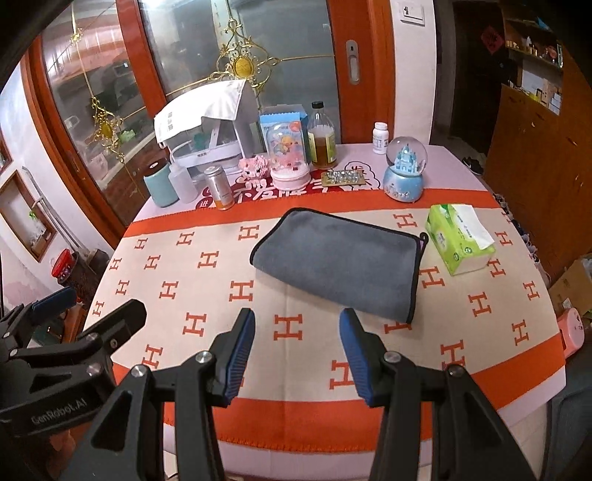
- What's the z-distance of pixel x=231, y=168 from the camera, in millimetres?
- 671 millimetres
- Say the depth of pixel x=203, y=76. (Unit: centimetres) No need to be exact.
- 55 centimetres
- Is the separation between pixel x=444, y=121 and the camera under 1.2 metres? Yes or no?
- No
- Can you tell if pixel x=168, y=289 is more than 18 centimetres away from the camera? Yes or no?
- Yes
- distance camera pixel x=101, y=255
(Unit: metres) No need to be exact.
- 1.18 metres
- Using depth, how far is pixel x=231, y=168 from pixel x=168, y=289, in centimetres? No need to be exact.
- 43 centimetres
